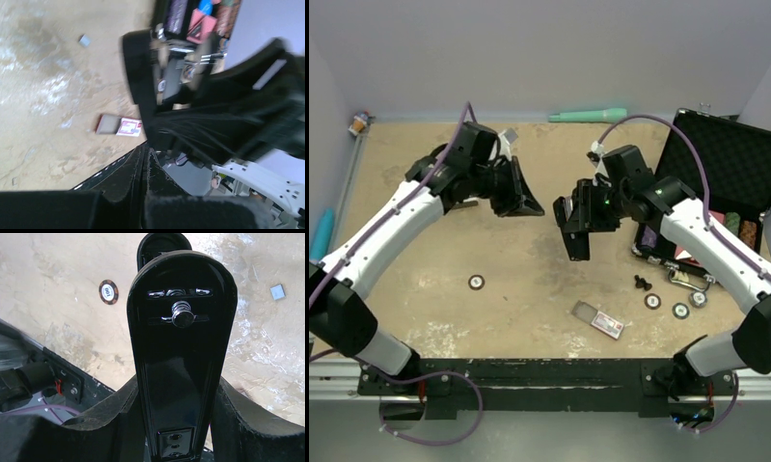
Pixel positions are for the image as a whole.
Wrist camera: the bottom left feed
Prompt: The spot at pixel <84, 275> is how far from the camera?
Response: Estimated at 16.7 in.

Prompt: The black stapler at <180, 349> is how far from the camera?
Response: Estimated at 3.4 in.

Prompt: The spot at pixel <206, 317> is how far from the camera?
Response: Estimated at 3.1 in.

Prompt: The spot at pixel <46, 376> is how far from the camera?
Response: Estimated at 21.2 in.

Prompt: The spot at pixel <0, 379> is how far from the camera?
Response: Estimated at 18.1 in.

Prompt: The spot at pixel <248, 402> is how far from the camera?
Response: Estimated at 3.5 in.

